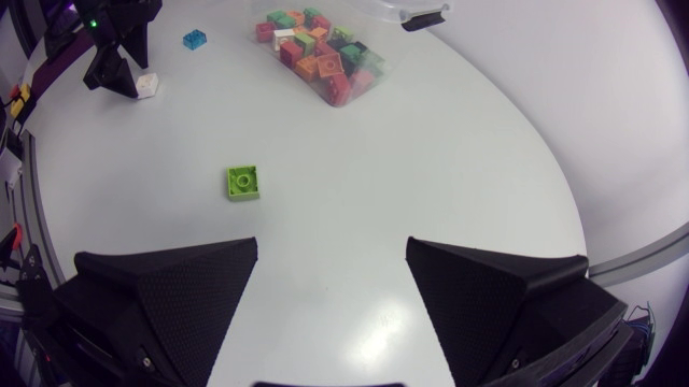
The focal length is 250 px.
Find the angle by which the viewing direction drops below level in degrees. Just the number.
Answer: 65
